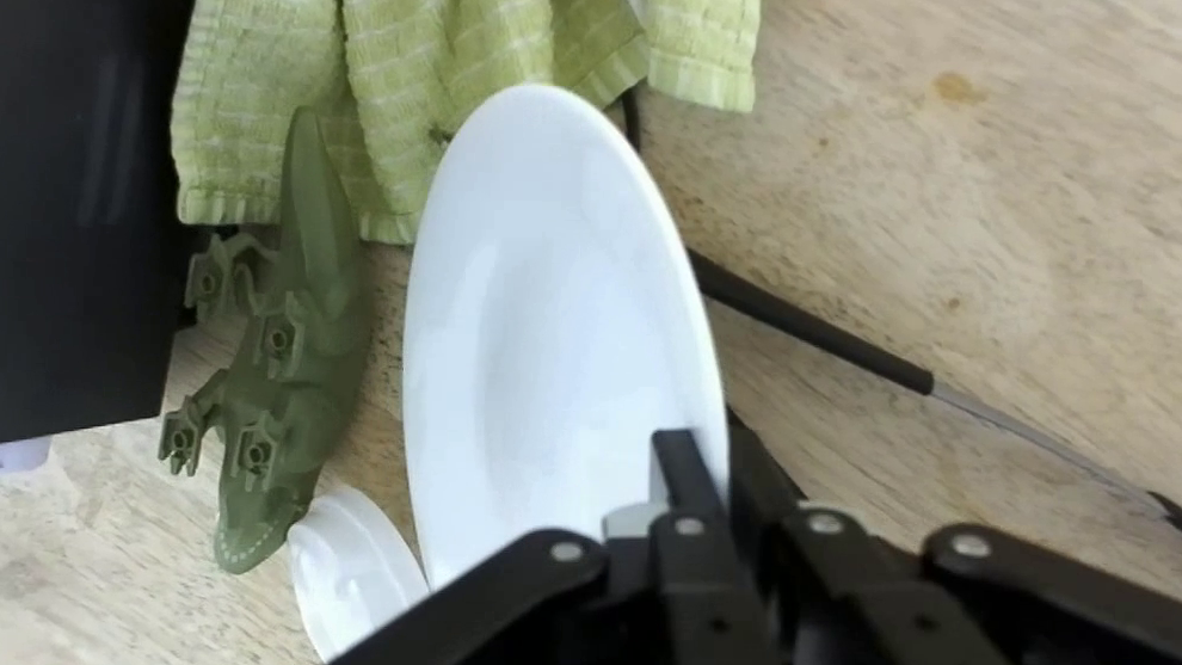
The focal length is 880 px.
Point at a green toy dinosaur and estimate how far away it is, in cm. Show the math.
Pixel: (284, 276)
Opposite edges: (233, 572), (313, 114)
Size in pixels = sqrt((313 - 233)^2 + (572 - 114)^2) = 465 px
Physical size ≈ 16.9 cm
Depth = focal length * physical size / size in pixels = 880 * 16.9 / 465 = 32.0 cm
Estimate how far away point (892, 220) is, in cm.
27.6
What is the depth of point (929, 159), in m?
0.27
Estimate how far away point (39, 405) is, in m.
0.27
